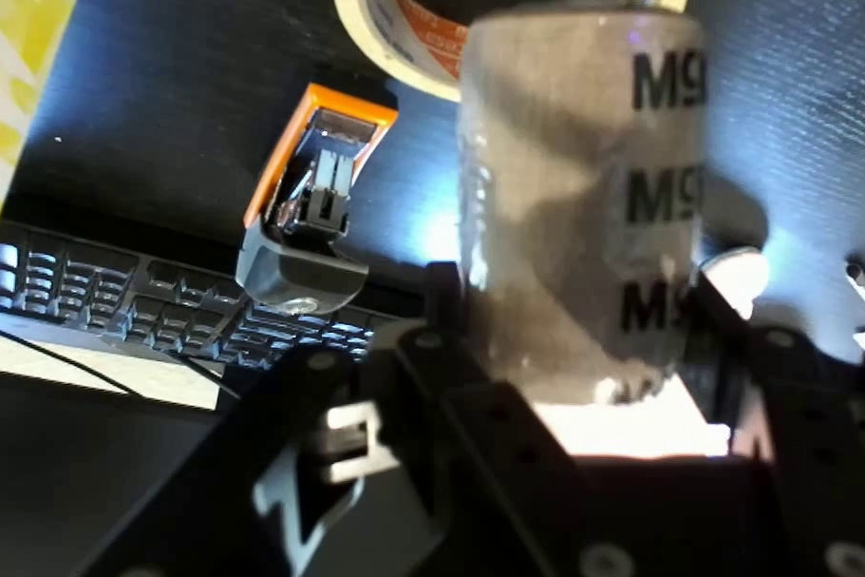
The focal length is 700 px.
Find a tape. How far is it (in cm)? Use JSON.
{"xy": [410, 41], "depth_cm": 21.8}
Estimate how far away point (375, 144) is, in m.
0.276
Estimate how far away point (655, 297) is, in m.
0.143
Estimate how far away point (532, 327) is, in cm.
14.5
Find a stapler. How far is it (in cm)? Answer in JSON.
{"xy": [296, 276], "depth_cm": 23.3}
